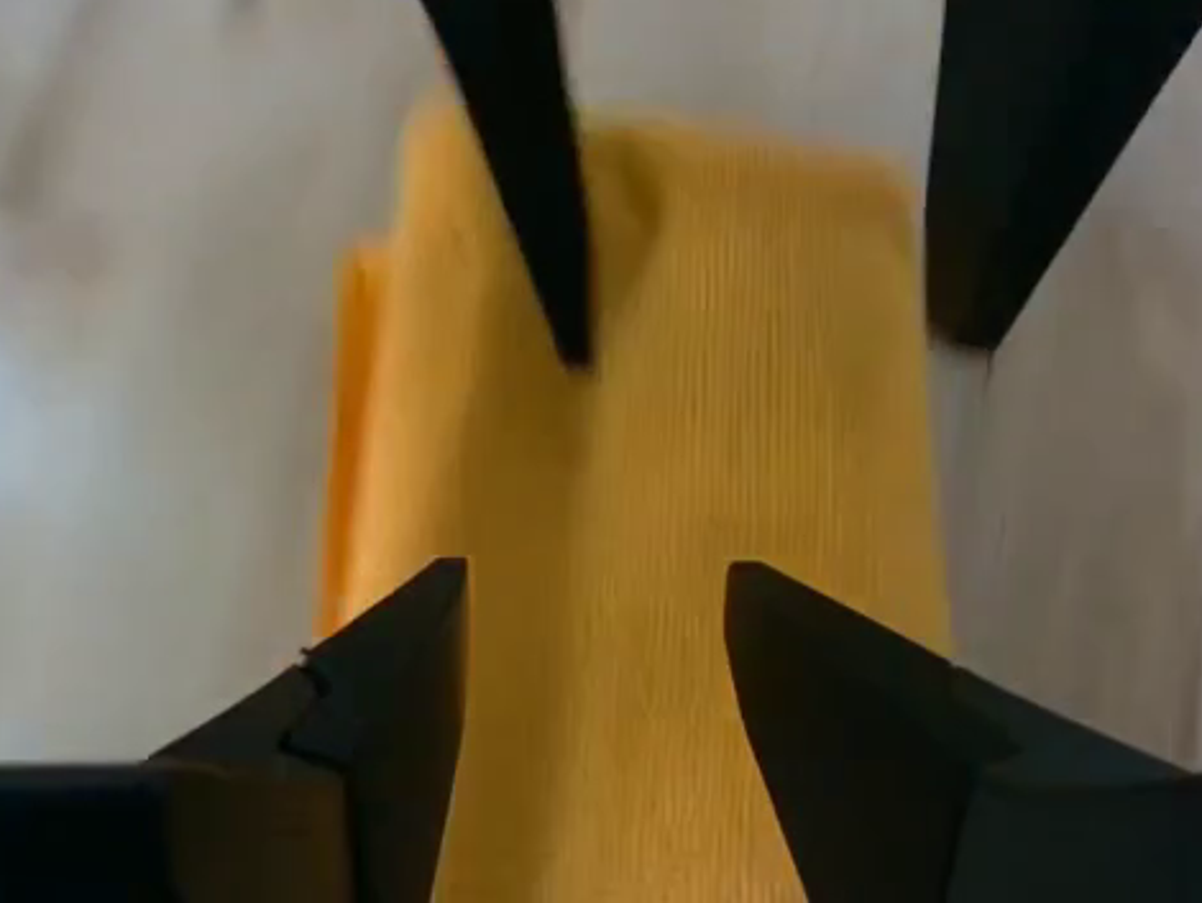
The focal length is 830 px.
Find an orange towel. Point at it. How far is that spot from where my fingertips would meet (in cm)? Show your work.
Where the fingertips would meet: pixel (600, 595), depth ≈ 11.0 cm
Orange towel: pixel (735, 446), depth ≈ 13.4 cm
Forward = object depth − fingertip depth = 13.4 − 11.0 = 2.4 cm
Right of the fingertips ≈ 2.4 cm
Down from the fingertips ≈ -2.0 cm
Straight-line distance = √(forward² + right² + down²) = √(2.4² + 2.4² + (-2.0)²) = 3.9 cm
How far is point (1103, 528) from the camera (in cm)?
14.2
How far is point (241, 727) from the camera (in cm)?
6.3
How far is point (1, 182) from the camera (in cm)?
19.6
